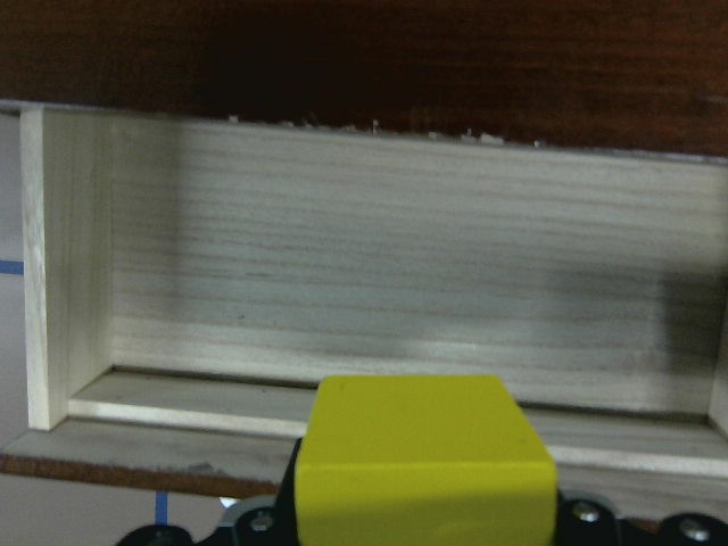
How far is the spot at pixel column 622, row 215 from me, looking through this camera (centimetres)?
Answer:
Looks like 23.9 centimetres.
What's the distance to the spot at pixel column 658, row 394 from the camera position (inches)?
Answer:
Somewhere near 9.9 inches.
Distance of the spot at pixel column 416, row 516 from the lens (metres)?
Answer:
Estimated at 0.115 metres.
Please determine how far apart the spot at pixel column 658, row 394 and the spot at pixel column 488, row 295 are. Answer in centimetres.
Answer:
About 9.4 centimetres apart.
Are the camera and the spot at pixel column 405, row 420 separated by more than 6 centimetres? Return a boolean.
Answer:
true
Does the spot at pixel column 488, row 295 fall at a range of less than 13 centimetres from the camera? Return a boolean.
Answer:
false
